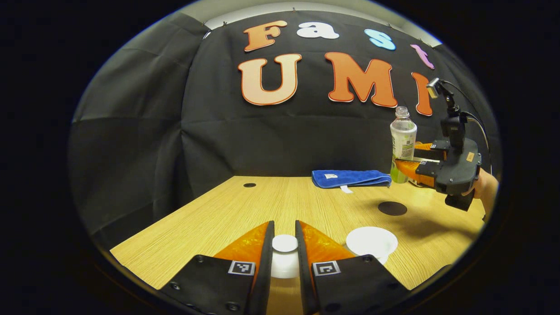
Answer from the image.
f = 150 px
Q1. Is the wooden table at [228, 213] nearer to the camera than the blue cloth at [351, 178], or the other way round?
(1) the blue cloth (2) the wooden table
A1. (2)

Q2. Is the dark coaster at [392, 208] nearer to the camera than the point at [294, 93], or the other way round?
(1) the dark coaster at [392, 208] (2) the point at [294, 93]
A2. (1)

Q3. Is the point at [351, 133] nearer to the camera than the point at [323, 205], or the other way round?
(1) the point at [351, 133] (2) the point at [323, 205]
A3. (2)

